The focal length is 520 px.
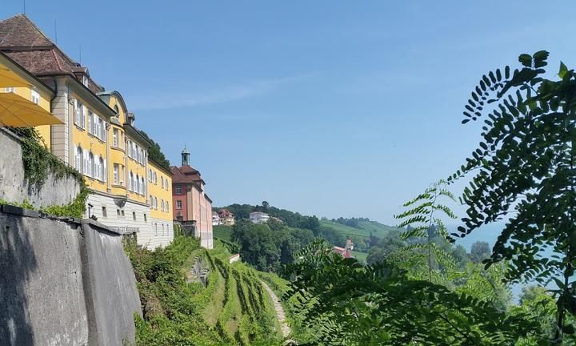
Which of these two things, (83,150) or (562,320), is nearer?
(562,320)

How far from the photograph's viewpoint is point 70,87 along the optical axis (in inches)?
891

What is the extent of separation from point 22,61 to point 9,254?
1830cm

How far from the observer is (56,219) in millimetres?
9742

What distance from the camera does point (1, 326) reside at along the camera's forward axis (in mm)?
6543

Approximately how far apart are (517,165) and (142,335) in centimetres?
1468

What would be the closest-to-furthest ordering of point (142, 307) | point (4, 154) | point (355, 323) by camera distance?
point (355, 323)
point (4, 154)
point (142, 307)

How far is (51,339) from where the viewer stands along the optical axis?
8.27 m

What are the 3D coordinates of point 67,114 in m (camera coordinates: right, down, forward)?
(-9.40, -2.51, 22.16)

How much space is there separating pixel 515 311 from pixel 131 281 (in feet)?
51.7

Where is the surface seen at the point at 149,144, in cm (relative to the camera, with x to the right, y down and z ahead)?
(-1074, -220, 4019)

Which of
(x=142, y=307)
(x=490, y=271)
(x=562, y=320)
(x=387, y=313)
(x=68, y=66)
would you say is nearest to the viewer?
(x=562, y=320)

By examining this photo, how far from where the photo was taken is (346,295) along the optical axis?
234 centimetres

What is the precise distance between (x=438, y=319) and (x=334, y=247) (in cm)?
150

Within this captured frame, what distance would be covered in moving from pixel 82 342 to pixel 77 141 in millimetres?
15168

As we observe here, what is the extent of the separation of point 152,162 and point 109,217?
16.3 metres

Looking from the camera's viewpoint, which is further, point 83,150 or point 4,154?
point 83,150

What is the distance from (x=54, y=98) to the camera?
22.0 metres

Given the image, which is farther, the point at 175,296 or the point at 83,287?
the point at 175,296

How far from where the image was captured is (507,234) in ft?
5.86

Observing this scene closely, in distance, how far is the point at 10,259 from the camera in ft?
23.8

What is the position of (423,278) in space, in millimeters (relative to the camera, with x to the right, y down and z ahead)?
(1072, 832, 4105)

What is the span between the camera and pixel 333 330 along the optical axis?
3139mm
